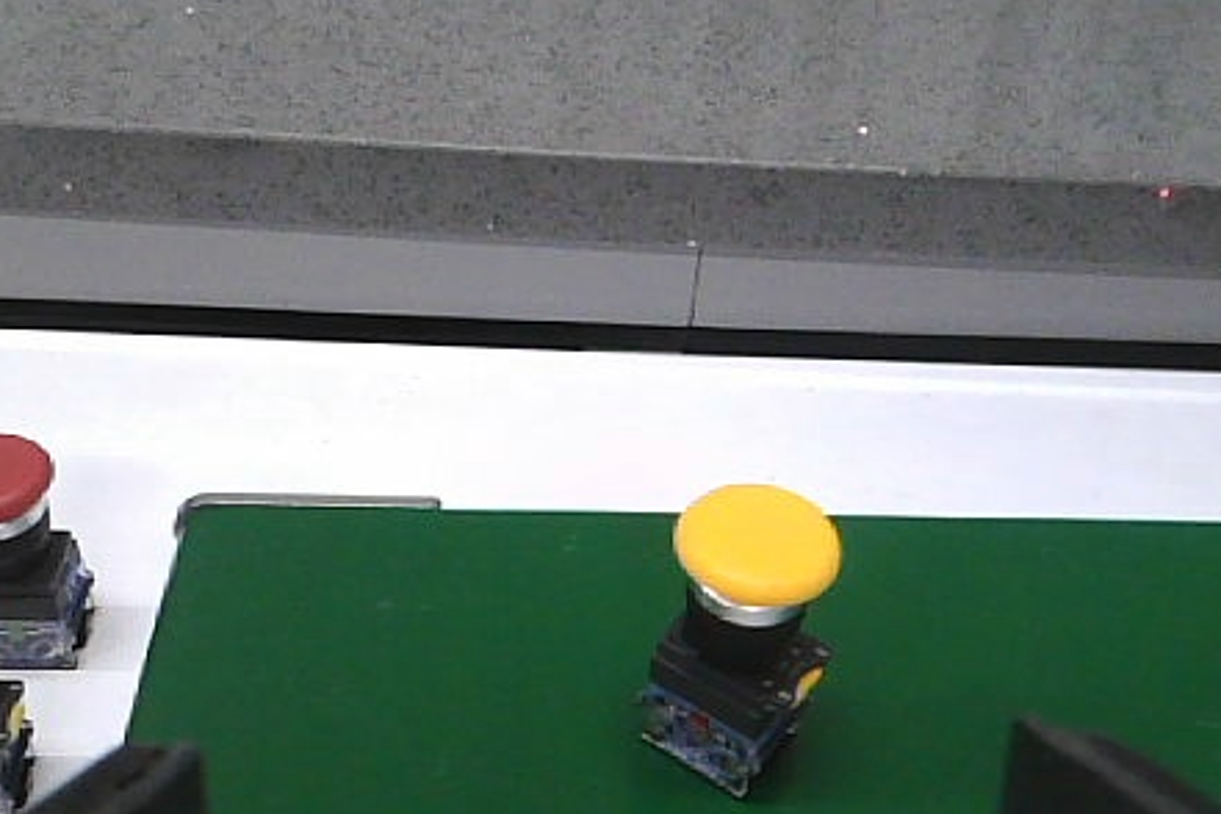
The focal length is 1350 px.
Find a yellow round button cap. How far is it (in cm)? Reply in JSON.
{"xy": [754, 544], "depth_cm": 29.7}
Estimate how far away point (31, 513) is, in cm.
41.2
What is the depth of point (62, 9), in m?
0.596
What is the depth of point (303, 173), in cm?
54.0
